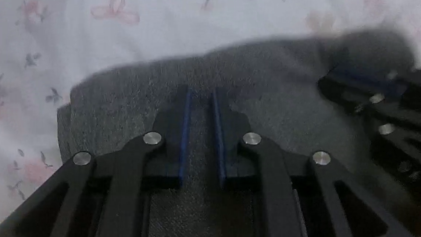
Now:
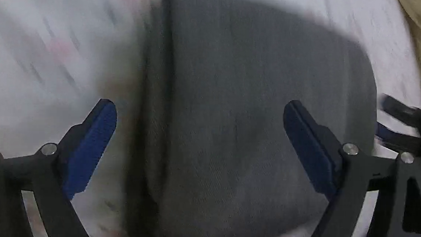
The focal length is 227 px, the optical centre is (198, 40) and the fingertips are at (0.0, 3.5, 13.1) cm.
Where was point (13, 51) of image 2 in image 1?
[1, 173]
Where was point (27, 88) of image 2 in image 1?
[15, 205]
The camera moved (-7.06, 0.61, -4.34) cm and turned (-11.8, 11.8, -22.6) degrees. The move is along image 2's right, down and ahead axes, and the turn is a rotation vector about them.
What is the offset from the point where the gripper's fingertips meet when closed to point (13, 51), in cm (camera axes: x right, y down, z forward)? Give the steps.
Match in image 1: (1, 173)
Lens distortion: too large to triangulate
Depth by eye ≈ 12.2 cm
Right of the camera ≈ -13.3 cm
Down from the camera ≈ 0.8 cm
From the fingertips = (right, down, depth) − fingertips = (-13.3, 0.8, 12.2) − (0.0, 3.5, 13.1) = (-13.3, -2.7, -0.9) cm
Between the fingers? no
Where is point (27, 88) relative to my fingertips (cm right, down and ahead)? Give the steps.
Match in image 1: (15, 205)
Lens distortion: too large to triangulate
Depth by eye ≈ 12.2 cm
Right of the camera ≈ -11.9 cm
Down from the camera ≈ 3.3 cm
From the fingertips = (right, down, depth) − fingertips = (-11.9, 3.3, 12.2) − (0.0, 3.5, 13.1) = (-11.9, -0.2, -0.9) cm
Between the fingers? no
